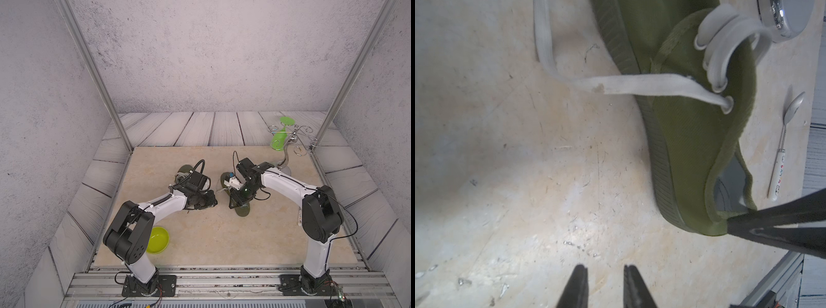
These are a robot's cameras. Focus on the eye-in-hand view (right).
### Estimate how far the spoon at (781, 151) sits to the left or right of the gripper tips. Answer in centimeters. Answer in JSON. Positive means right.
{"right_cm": 32.2}

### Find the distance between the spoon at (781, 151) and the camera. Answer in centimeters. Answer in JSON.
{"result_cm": 37.0}

